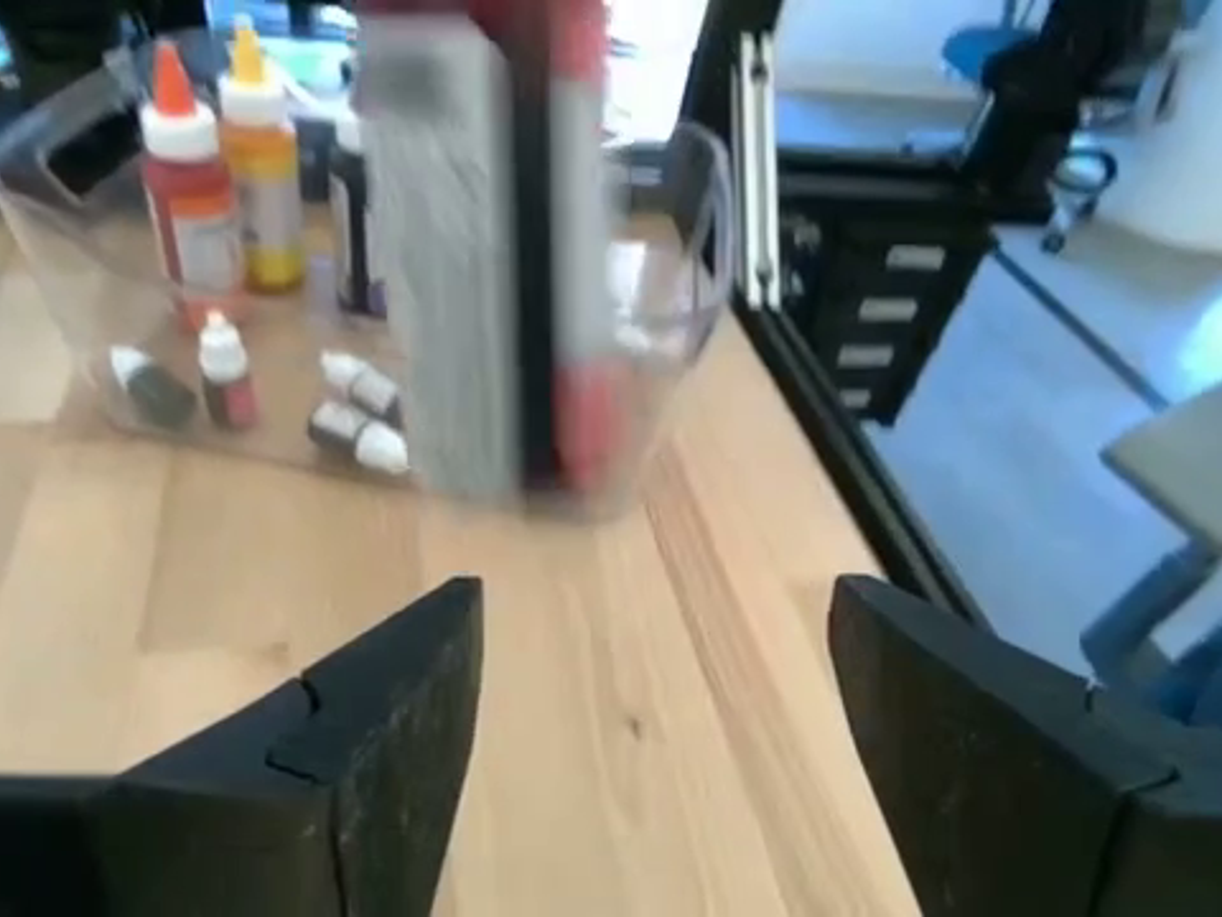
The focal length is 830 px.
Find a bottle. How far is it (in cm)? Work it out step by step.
Pixel: (184, 169)
Opposite edges: (148, 192), (230, 173)
Apparent size = √((230 - 148)² + (192 - 173)²) = 84 px
Physical size ≈ 3.4 cm
Distance from the camera = focal length × physical size / apparent size = 830 × 3.4 / 84 = 33.6 cm
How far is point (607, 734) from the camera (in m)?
0.272
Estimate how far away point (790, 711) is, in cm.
29.0
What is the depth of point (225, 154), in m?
0.358
